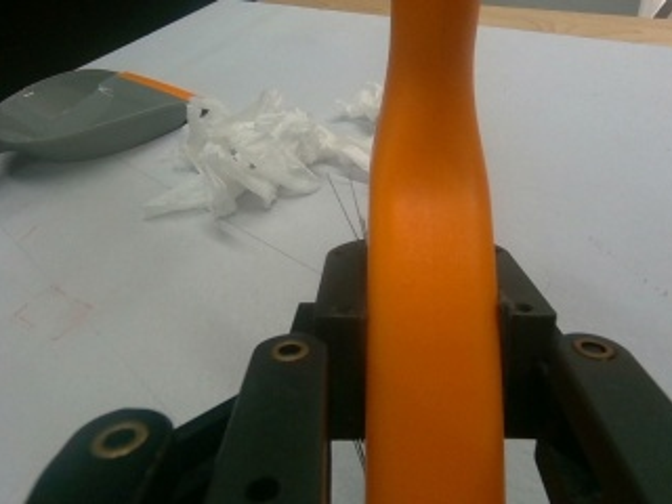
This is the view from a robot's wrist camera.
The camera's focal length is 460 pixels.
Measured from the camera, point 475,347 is 72 mm away.
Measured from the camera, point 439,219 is 81 mm away.
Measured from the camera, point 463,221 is 80 mm away.
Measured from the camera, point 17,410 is 220 mm away.
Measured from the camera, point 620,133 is 259 mm away.
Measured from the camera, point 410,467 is 67 mm away.
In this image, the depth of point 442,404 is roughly 69 mm.
